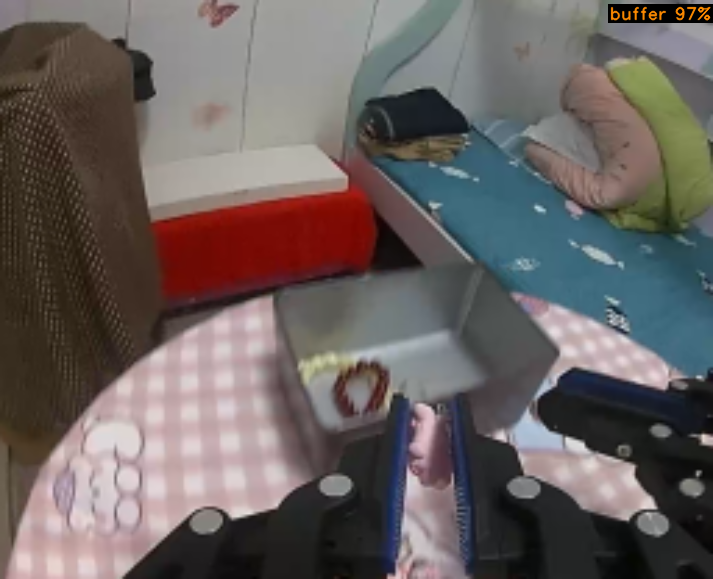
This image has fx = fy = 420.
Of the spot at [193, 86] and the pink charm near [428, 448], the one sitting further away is the spot at [193, 86].
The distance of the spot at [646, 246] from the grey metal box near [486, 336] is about 119 centimeters.
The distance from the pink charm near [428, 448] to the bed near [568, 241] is 112 centimeters.
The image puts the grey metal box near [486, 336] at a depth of 29 centimeters.
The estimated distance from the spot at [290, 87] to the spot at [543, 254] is 99 centimeters.
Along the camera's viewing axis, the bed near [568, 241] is 106 centimeters out.
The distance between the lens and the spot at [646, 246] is 112 centimeters.
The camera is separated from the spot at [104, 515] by 18 centimeters.
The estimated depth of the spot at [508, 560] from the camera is 6 centimeters.
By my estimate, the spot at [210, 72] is 117 centimeters from the camera.
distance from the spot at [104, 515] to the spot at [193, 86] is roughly 131 centimeters
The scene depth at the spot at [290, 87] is 131 centimeters.
